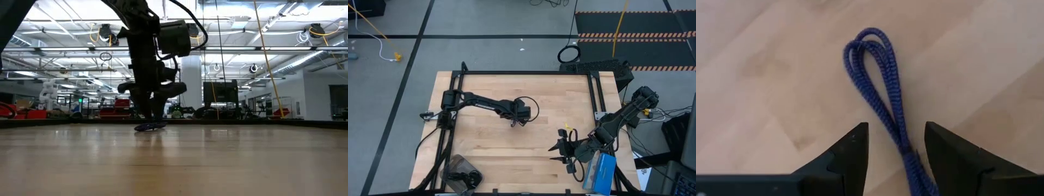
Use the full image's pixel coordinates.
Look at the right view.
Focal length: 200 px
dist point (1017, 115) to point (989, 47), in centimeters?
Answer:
approx. 4.3 centimeters
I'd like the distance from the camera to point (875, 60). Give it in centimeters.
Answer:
approx. 12.8 centimeters
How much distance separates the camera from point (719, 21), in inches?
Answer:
approx. 6.1 inches
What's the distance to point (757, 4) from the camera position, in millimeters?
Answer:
approx. 148 millimeters
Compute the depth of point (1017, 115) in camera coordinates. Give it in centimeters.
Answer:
approx. 11.5 centimeters
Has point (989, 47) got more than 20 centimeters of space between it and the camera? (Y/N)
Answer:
N
